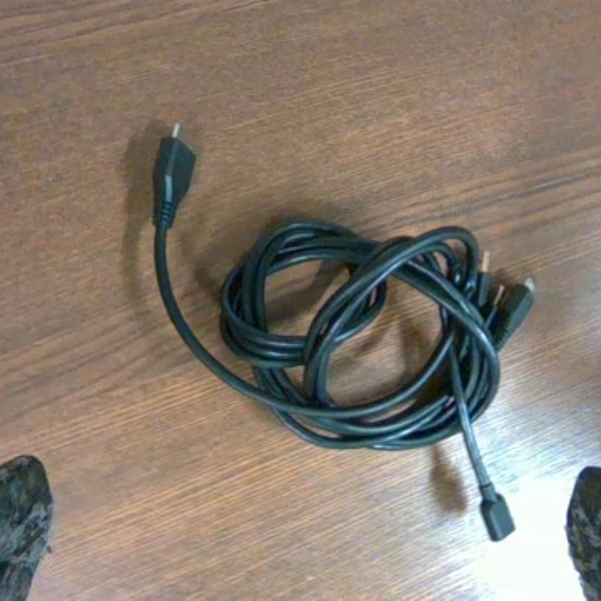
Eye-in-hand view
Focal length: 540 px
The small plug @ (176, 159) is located 8.4in from the end effector's fingertips.
